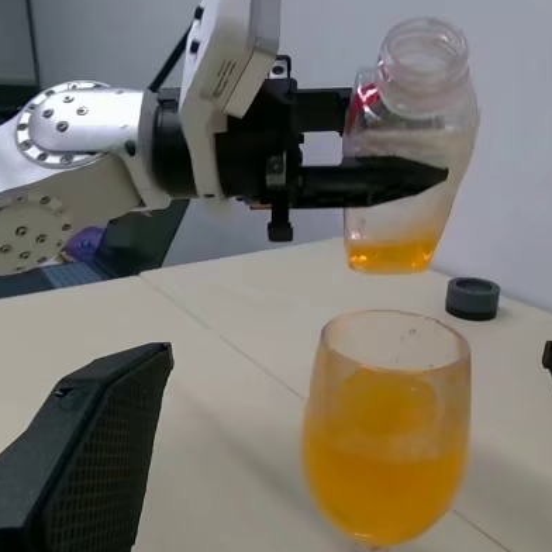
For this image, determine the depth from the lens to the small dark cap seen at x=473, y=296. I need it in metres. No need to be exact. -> 0.67m, roughly.
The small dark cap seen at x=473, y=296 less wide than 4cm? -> Nope
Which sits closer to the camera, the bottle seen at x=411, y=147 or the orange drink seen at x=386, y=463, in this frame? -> It's the orange drink.
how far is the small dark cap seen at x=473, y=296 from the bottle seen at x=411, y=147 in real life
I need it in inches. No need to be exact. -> They're about 18in apart.
